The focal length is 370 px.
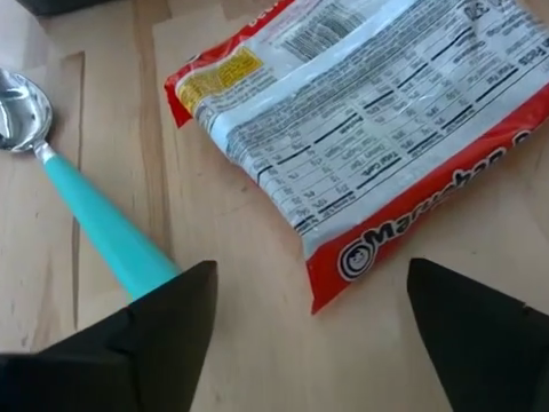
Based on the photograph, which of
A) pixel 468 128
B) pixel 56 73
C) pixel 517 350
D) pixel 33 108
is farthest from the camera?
pixel 56 73

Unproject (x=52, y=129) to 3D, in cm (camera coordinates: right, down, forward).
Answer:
(-11.9, -4.1, 19.9)

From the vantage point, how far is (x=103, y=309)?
0.15m

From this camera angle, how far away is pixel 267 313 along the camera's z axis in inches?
5.19

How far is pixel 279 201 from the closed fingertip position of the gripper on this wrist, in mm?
24

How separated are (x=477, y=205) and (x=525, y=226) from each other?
17mm

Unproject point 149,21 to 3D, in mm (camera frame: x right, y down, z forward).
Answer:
(-75, -111, 223)

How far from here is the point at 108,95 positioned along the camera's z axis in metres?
0.20

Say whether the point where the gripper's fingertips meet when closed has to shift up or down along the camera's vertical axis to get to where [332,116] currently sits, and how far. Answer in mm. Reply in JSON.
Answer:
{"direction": "up", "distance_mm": 51}

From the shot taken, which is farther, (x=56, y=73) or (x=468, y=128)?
(x=56, y=73)

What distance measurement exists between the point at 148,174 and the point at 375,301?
4.48 inches

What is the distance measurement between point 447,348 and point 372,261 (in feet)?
0.14

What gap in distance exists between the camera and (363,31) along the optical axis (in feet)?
0.46

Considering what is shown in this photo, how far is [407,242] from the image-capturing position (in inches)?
5.19

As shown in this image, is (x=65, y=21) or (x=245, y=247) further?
(x=65, y=21)

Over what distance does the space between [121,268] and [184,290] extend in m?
0.07

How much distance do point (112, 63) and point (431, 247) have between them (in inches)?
7.69

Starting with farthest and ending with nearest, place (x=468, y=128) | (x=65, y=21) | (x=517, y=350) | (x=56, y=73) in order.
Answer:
(x=65, y=21), (x=56, y=73), (x=468, y=128), (x=517, y=350)

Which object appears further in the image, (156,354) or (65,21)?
(65,21)

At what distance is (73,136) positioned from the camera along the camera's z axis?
19.3cm

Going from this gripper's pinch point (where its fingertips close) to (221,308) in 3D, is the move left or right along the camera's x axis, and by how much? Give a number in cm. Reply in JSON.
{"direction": "left", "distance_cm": 3.1}

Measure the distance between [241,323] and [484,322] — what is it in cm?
8.3

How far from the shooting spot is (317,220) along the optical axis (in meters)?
0.11

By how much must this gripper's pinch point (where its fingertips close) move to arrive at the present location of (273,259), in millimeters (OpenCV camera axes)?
(-12, 0, 31)

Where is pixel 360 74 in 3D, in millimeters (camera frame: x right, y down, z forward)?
(31, -47, 132)

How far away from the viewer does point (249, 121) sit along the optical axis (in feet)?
0.43

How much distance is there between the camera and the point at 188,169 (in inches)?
6.60
